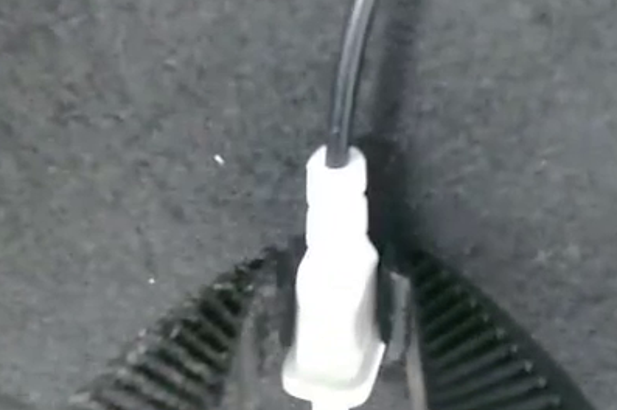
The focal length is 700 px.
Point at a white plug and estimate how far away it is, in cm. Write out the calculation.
Location: (338, 351)
Opposite edges: (295, 287), (375, 297)
Apparent span = sqrt((375 - 295)**2 + (297 - 287)**2) = 81 px
Physical span ~ 1.3 cm
Depth = focal length * physical span / apparent span = 700 * 1.3 / 81 = 11.2 cm
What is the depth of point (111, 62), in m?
0.106
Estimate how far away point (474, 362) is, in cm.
9.7
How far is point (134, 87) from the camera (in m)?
0.107
